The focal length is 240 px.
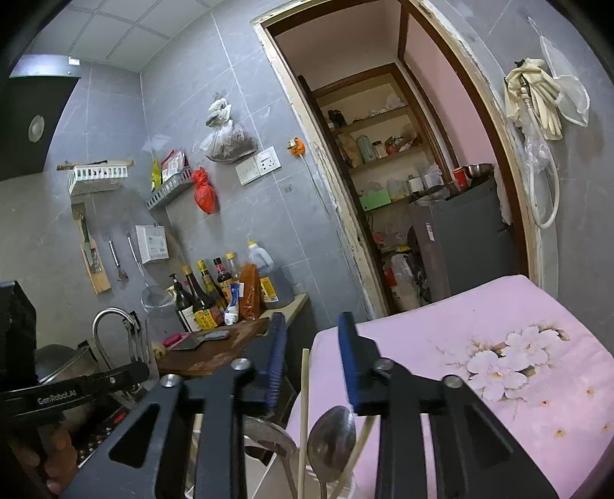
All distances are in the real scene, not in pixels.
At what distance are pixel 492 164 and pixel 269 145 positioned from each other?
46.23 inches

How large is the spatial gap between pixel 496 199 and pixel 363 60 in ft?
5.558

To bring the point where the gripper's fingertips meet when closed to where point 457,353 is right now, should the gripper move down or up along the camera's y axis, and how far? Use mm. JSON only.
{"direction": "down", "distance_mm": 110}

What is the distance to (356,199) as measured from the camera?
1667 mm

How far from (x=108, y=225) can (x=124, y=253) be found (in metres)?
0.136

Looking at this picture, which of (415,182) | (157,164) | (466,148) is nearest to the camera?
(157,164)

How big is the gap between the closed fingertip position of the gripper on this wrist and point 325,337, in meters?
0.380

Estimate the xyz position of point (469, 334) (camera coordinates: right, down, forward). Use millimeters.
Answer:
(268, 126, 313)

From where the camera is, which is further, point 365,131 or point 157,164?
point 365,131

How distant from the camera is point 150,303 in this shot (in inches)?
30.31

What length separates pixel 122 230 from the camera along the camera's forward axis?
0.731 metres

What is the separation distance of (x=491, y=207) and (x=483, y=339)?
995 mm

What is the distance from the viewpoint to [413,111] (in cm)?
158.4

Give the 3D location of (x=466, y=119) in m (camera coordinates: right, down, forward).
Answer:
(0.953, -0.843, 0.998)

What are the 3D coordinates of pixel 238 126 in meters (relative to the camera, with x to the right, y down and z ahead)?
(-0.253, -0.480, 0.734)

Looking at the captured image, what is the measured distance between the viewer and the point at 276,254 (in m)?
0.876

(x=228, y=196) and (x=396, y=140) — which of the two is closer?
(x=228, y=196)

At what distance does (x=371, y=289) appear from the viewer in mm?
829

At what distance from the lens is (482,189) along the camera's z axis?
3.016 feet

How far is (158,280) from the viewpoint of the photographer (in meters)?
0.839

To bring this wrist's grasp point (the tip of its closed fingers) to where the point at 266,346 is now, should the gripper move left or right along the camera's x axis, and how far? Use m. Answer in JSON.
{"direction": "left", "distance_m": 0.018}

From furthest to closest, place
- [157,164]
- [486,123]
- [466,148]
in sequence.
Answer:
1. [466,148]
2. [157,164]
3. [486,123]

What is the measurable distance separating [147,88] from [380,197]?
1.872 meters

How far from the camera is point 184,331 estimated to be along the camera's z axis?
878mm

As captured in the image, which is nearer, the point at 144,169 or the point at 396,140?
the point at 144,169

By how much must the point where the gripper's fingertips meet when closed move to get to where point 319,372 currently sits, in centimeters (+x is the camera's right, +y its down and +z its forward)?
(1.8, 16.7, 26.1)

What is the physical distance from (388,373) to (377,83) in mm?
2388
